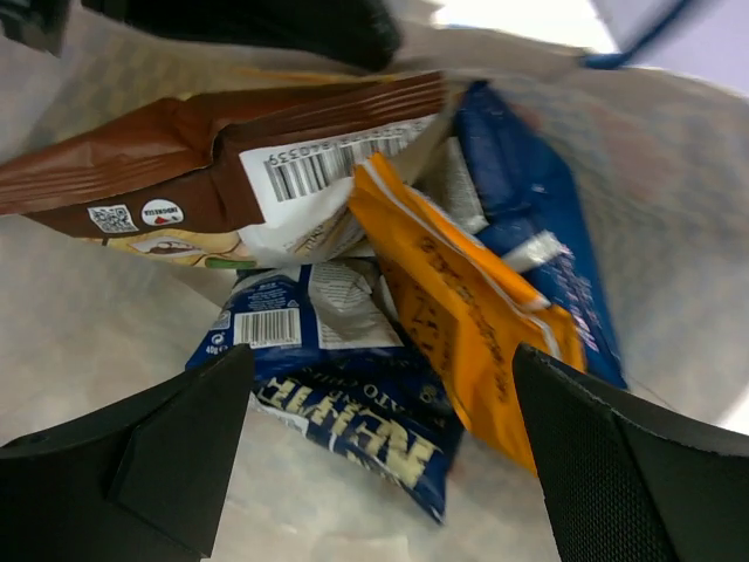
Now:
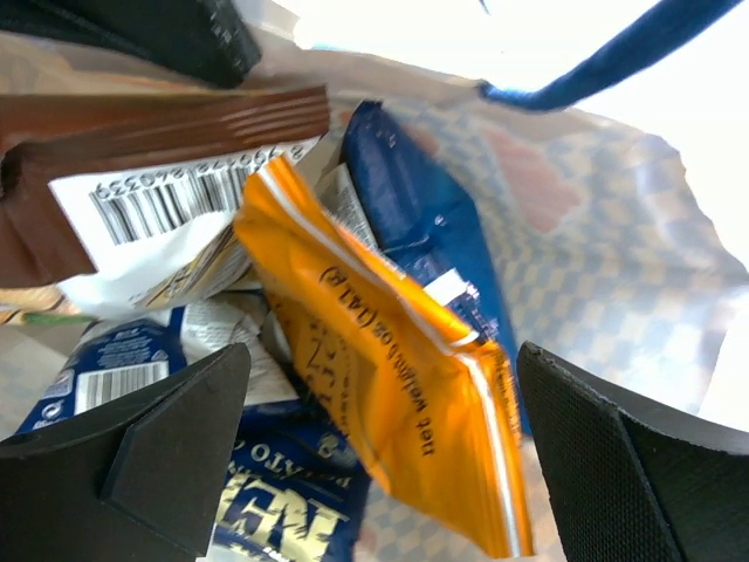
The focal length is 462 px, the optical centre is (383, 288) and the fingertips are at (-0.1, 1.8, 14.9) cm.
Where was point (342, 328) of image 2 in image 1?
[432, 290]
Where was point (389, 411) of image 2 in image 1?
[470, 362]
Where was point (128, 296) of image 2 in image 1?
[283, 243]
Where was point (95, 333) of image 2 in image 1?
[243, 285]
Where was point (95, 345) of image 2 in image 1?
[244, 294]
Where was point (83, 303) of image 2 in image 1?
[252, 246]
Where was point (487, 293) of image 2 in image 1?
[581, 257]
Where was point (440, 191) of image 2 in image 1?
[541, 162]
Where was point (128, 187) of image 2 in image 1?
[290, 157]
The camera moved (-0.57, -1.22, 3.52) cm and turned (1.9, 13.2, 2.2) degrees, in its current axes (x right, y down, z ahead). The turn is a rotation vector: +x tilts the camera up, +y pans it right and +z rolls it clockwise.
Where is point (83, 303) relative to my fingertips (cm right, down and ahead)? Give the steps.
In image 1: (252, 246)
Lens distortion: small
With the camera's turn undone = (252, 246) rotated by (-1.9, -13.2, -2.2) degrees = (126, 266)
Shift in x = 126 − 83 = 43 px
Pixels from centre = 126 − 383 = -257 px
Depth = (focal length × move right − pixels from centre × move ahead) / shift = (462 × (-0.57) − (-257) × 3.52) / 43 = (-263.34 − (-904.64)) / 43 = 641.3 / 43 = 14.9 cm
Right of the camera = (x − centre x) × depth / focal length = (83 − 383) × 14.9 / 462 = -9.7 cm
Down from the camera = (y − centre y) × depth / focal length = (303 − 288) × 14.9 / 462 = 0.5 cm
From the fingertips = (right, down, depth) − fingertips = (-9.7, 0.5, 14.9) − (-0.1, 1.8, 14.9) = (-9.6, -1.3, 0.0) cm
Between the fingers? no
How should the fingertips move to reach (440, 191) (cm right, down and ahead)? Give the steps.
In image 1: (541, 162)
Lens distortion: small, but there's too little parallax to triangulate reliably
Depth by eye ≈ 20.2 cm
Right of the camera = (x − centre x) × depth / focal length = (440 − 383) × 20.2 / 462 = 2.5 cm
Down from the camera = (y − centre y) × depth / focal length = (191 − 288) × 20.2 / 462 = -4.2 cm
From the fingertips = (right, down, depth) − fingertips = (2.5, -4.2, 20.2) − (-0.1, 1.8, 14.9) = (2.6, -6.0, 5.3) cm
Between the fingers? no
